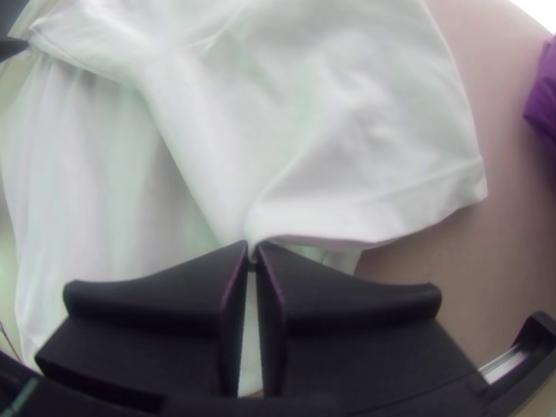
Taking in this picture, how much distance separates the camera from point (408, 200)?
124 millimetres

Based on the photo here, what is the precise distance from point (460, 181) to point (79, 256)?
0.913ft

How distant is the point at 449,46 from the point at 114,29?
30.3 centimetres

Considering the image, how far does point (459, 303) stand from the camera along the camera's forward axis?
139mm

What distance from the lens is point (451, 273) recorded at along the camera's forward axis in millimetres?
142

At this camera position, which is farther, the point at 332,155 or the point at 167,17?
the point at 167,17

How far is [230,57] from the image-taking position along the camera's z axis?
0.148 meters

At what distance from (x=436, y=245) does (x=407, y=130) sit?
0.246ft

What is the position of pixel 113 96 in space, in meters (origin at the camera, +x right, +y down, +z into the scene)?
(-0.150, -0.100, 0.193)

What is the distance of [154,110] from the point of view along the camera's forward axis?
15.0cm

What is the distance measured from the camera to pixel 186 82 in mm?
150

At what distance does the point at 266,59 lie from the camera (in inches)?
5.62

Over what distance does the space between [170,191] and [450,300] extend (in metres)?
0.203

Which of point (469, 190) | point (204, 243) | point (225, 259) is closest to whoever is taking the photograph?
point (225, 259)

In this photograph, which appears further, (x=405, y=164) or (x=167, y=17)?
(x=167, y=17)

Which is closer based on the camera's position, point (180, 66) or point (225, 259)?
point (225, 259)

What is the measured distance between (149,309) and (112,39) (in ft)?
0.832

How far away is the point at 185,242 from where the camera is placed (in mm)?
169

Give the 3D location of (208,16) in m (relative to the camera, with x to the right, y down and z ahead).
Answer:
(-0.050, -0.143, 0.156)

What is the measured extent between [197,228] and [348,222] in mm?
96

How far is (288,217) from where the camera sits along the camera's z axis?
12.3cm

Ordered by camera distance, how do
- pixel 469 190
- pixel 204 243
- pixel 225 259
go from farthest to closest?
pixel 204 243
pixel 469 190
pixel 225 259

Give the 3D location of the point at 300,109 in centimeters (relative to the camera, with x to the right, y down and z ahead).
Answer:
(1.3, -5.4, 13.7)
